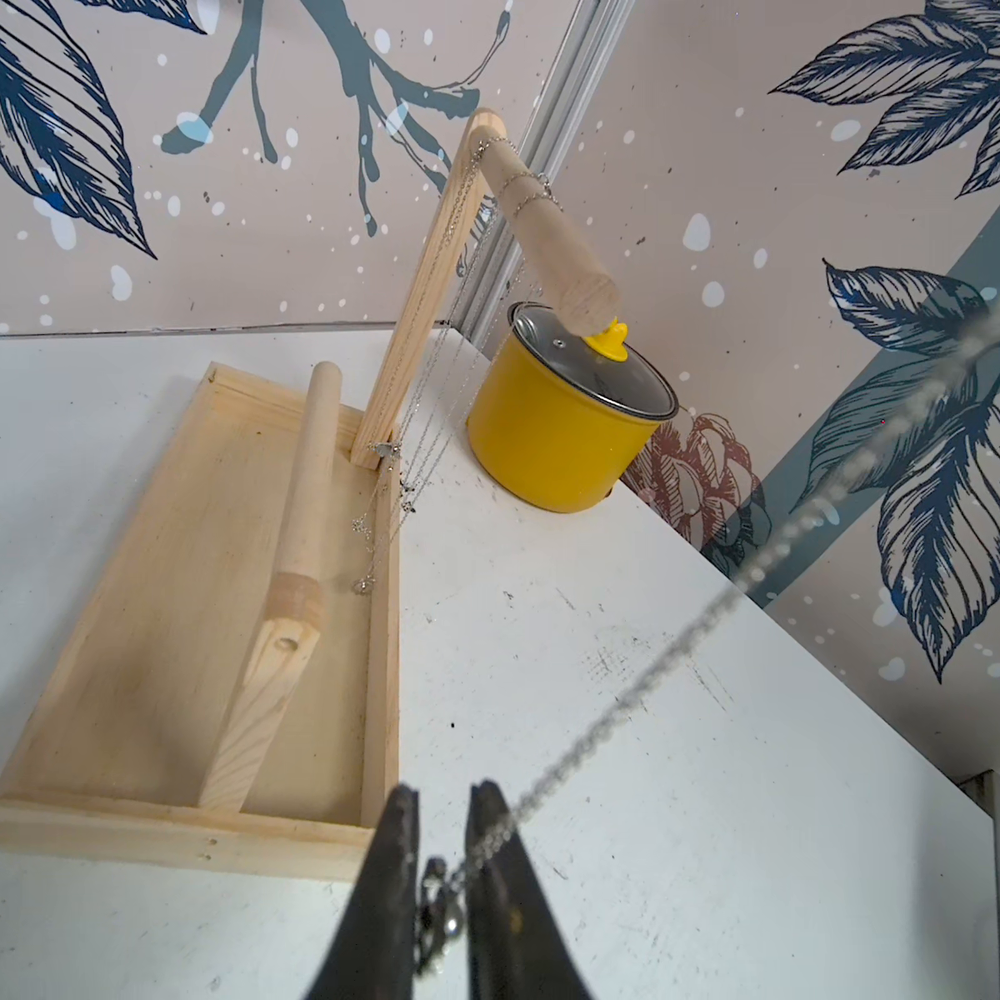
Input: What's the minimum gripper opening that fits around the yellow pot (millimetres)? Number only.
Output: 148
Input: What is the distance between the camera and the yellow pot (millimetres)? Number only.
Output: 462
